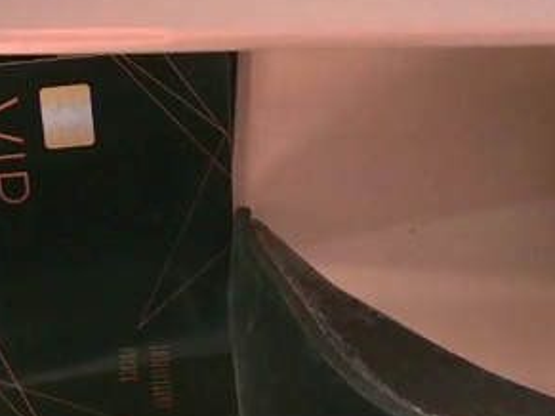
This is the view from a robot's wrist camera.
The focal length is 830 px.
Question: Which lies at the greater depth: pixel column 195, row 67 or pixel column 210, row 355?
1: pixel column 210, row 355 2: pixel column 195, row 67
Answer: 1

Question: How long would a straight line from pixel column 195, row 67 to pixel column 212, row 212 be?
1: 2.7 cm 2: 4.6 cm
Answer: 1

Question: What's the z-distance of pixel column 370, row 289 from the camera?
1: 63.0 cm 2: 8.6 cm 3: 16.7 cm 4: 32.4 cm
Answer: 3

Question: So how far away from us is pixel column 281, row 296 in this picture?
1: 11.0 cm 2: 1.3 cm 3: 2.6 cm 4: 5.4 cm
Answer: 1

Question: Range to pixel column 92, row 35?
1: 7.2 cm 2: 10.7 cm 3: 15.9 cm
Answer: 2

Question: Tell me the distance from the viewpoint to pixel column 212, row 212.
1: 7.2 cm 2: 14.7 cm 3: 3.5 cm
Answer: 2

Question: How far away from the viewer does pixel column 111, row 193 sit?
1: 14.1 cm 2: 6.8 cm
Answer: 1

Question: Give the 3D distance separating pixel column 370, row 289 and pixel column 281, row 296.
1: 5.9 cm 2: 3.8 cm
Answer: 1

